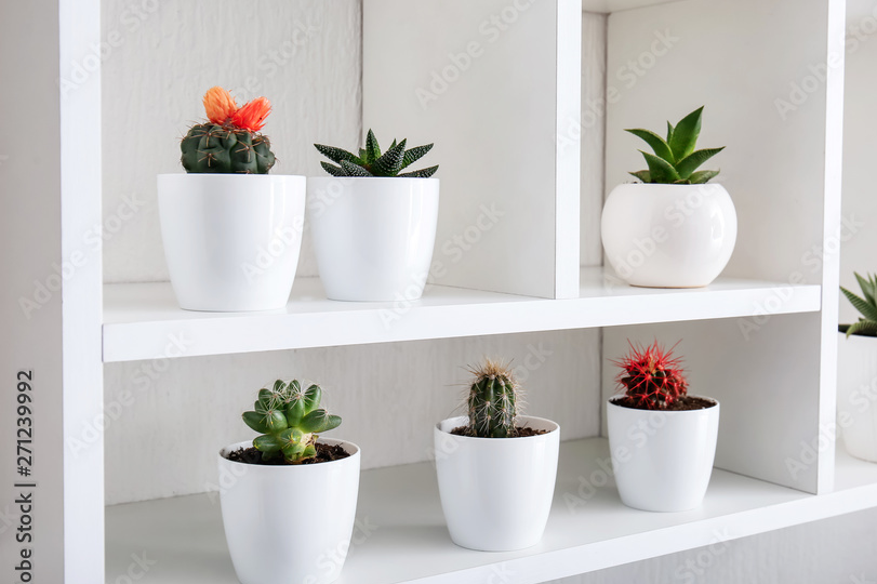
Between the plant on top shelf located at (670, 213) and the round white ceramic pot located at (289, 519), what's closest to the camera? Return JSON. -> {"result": "round white ceramic pot"}
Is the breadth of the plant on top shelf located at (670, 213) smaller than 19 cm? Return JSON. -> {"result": true}
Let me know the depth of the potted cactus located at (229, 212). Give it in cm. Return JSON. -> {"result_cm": 77.2}
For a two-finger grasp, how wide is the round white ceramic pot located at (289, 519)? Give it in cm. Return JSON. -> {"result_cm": 8.9}
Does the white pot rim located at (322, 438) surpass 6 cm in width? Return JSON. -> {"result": true}
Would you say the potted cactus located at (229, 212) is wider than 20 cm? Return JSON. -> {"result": false}
